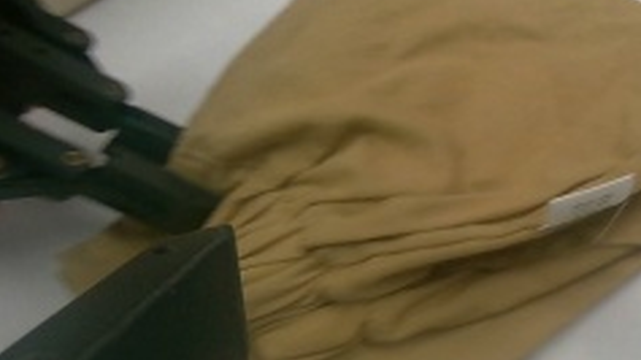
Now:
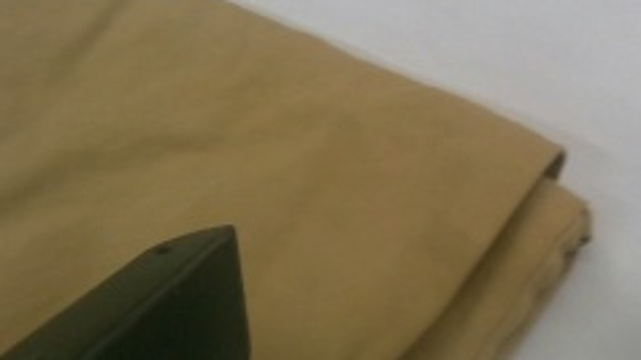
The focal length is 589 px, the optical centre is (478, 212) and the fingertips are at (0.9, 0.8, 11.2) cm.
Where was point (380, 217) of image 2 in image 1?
out of view
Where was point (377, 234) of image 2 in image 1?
out of view
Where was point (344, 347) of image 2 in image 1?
out of view
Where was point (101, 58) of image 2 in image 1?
out of view
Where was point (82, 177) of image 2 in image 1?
[470, 39]
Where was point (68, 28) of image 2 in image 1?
out of view
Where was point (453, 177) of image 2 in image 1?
out of view
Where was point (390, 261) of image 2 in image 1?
out of view
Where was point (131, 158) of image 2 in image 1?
[498, 35]
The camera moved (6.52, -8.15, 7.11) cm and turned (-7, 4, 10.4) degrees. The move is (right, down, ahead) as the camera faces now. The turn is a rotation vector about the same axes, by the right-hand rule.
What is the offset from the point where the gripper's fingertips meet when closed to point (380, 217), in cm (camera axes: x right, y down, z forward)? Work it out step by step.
In image 1: out of view, so can't triangulate
Estimated depth ≈ 13.2 cm
Right of the camera = (x - centre x) · depth / focal length = (380 - 478) · 13.2 / 589 = -2.2 cm
Down from the camera = (y - centre y) · depth / focal length = (217 - 212) · 13.2 / 589 = 0.1 cm
Offset = (right, down, depth) - fingertips = (-2.2, 0.1, 13.2) - (0.9, 0.8, 11.2) = (-3.1, -0.7, 2.0) cm
Between the fingers? no
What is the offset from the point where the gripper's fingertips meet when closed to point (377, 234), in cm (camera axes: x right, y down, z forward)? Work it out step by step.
In image 1: out of view, so can't triangulate
Estimated depth ≈ 13.0 cm
Right of the camera = (x - centre x) · depth / focal length = (377 - 478) · 13.0 / 589 = -2.2 cm
Down from the camera = (y - centre y) · depth / focal length = (234 - 212) · 13.0 / 589 = 0.5 cm
Offset = (right, down, depth) - fingertips = (-2.2, 0.5, 13.0) - (0.9, 0.8, 11.2) = (-3.1, -0.3, 1.8) cm
Between the fingers? no
